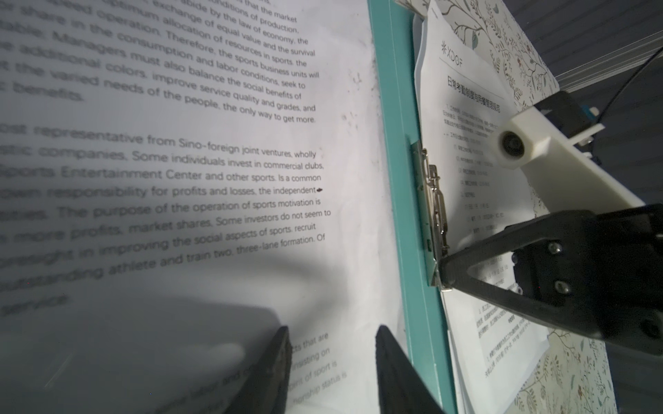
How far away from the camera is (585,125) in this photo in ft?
0.519

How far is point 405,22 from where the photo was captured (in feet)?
0.607

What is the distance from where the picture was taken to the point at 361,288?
126 millimetres

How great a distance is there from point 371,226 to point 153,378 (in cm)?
10.8

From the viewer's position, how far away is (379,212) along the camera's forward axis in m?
0.140

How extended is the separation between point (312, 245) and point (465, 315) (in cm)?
13.8

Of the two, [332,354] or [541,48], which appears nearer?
[332,354]

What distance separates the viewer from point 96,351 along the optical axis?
6.8 centimetres

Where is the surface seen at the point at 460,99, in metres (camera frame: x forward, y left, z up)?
(0.214, -0.118, 0.092)

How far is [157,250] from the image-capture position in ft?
0.261

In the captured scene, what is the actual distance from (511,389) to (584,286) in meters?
0.123

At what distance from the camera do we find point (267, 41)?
0.115 metres

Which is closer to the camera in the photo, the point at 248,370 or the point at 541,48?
the point at 248,370

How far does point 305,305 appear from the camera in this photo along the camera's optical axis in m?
0.108

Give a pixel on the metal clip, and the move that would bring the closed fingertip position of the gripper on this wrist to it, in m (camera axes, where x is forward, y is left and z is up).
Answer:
(432, 201), offset (0.068, -0.071, 0.055)

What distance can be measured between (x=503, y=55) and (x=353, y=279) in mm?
412

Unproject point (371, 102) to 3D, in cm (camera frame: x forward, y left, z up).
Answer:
(14.9, -2.5, 6.3)

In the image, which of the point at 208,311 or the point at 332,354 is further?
the point at 332,354
